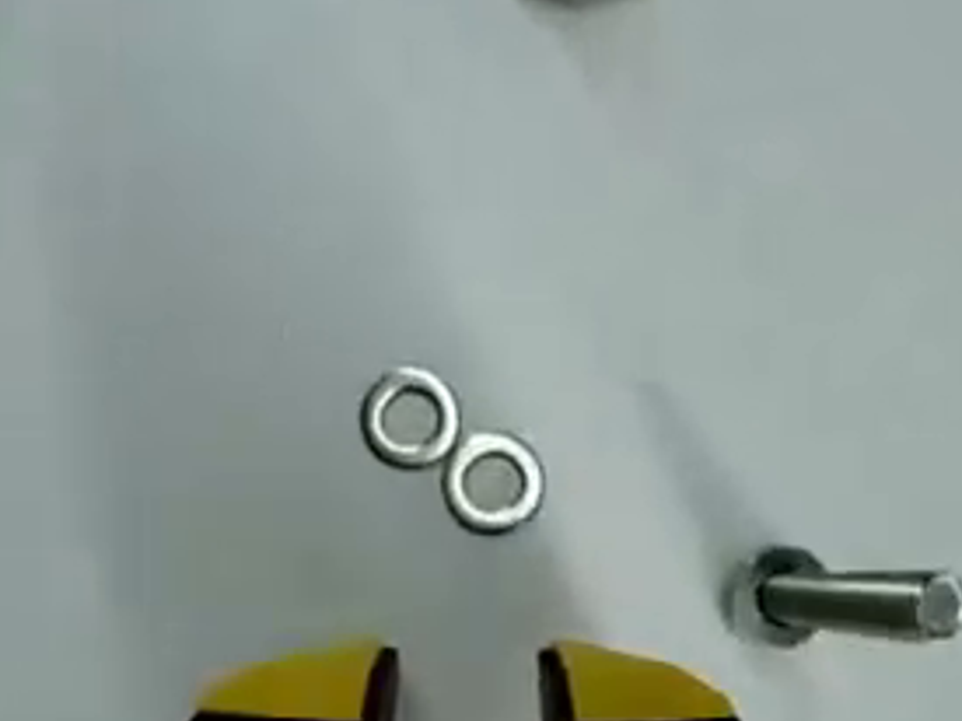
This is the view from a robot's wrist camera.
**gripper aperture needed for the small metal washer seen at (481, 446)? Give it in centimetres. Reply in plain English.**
The span of the small metal washer seen at (481, 446) from edge to edge is 1.9 centimetres.

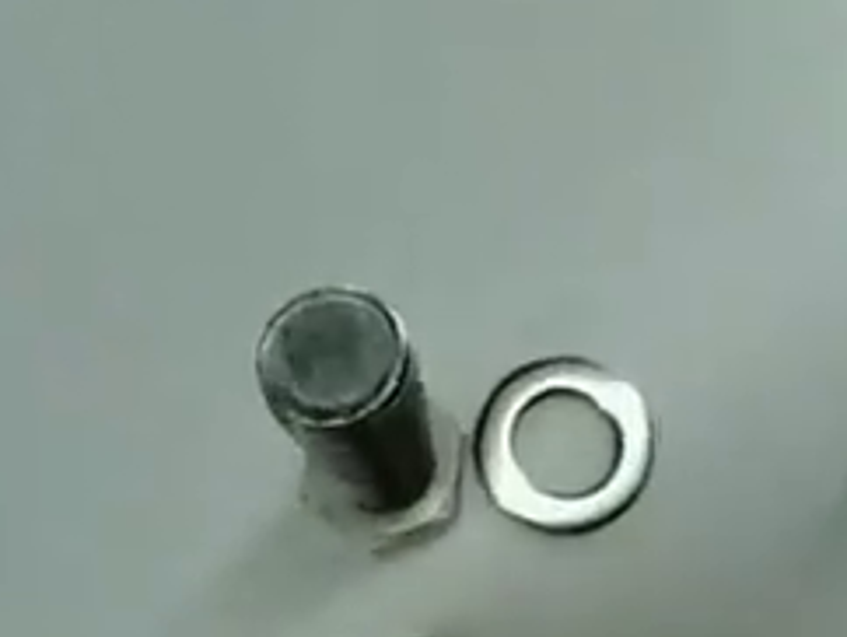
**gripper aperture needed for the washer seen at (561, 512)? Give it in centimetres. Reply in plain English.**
The span of the washer seen at (561, 512) from edge to edge is 3.7 centimetres.

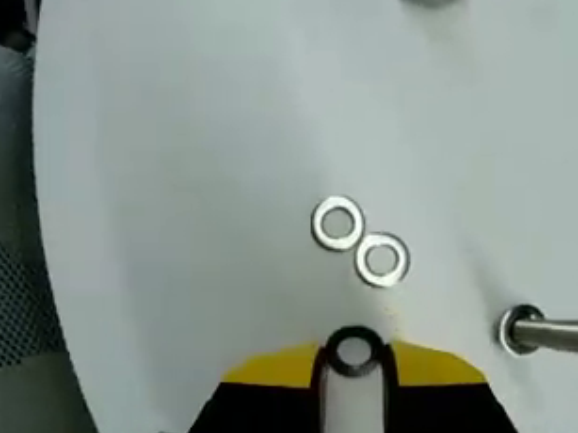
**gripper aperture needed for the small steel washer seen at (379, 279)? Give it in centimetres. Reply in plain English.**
The span of the small steel washer seen at (379, 279) from edge to edge is 1.9 centimetres.

